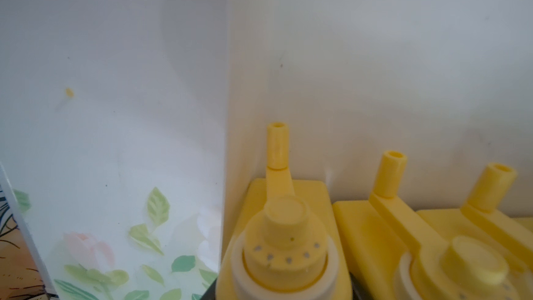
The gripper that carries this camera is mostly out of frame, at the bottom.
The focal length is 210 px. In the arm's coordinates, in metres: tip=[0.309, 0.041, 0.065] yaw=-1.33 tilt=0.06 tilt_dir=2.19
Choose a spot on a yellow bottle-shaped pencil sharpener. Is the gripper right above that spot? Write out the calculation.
Yellow bottle-shaped pencil sharpener: pixel (437, 283)
Where the gripper would land: (292, 210)
Gap right in the image ≈ 0.046 m
Gap up in the image ≈ 0.032 m (measured parallel to the ground, though from here the point appears below the landing spot)
Image right, in the arm's axes = (cos(yaw), sin(yaw)) = (cos(-1.33), sin(-1.33)) = (0.238, -0.971)
Image up, in the arm's axes = (-sin(yaw), cos(yaw)) = (0.971, 0.238)
Move = gap right × image right + gap up × image up = 0.046 × (0.238, -0.971) + 0.032 × (0.971, 0.238) = (0.042, -0.037) m
Goal = tip + move = (0.309, 0.041) + (0.042, -0.037) = (0.351, 0.004) m
Length of the move = √(0.042² + (-0.037)²) = 0.056 m
Lined up (within 0.02 m)? 0.056 ≥ 0.02, so no
